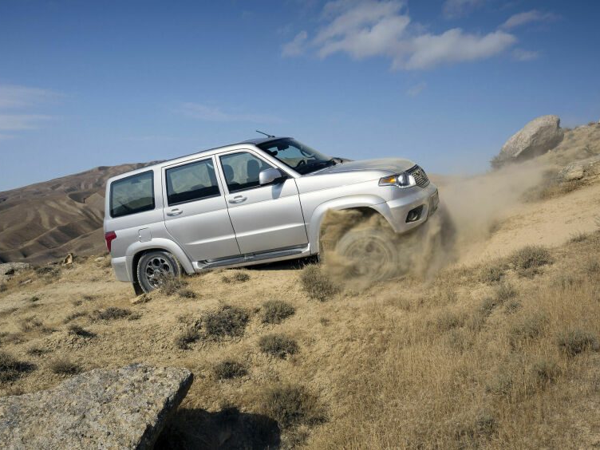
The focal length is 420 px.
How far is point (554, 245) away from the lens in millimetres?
6105

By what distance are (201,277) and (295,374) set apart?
279 cm

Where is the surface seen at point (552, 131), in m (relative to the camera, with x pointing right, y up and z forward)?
(13.17, 4.89, 21.73)

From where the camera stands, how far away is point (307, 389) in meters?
4.01

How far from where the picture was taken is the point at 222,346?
4940mm

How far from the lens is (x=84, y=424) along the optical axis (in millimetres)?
3024

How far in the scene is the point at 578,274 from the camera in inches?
190

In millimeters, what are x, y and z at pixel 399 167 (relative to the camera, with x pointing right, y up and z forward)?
(1385, 796, 5807)

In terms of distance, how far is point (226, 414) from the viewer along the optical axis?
12.6 feet

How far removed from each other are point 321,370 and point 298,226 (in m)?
2.08

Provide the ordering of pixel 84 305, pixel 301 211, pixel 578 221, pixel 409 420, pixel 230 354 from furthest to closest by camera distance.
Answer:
pixel 84 305
pixel 578 221
pixel 301 211
pixel 230 354
pixel 409 420

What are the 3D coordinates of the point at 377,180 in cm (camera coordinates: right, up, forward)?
(101, 58, 542)

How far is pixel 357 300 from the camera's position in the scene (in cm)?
545

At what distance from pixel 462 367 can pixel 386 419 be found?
865 mm

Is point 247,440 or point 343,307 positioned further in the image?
point 343,307

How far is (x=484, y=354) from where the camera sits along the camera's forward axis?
12.4 ft

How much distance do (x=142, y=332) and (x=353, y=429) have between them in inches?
128

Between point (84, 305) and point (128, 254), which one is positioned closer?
point (128, 254)

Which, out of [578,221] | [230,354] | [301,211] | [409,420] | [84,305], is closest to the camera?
[409,420]

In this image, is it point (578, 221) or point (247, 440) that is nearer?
point (247, 440)

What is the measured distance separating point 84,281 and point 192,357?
8923 mm

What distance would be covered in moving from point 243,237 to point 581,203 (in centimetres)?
630

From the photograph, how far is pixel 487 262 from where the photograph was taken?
5951mm
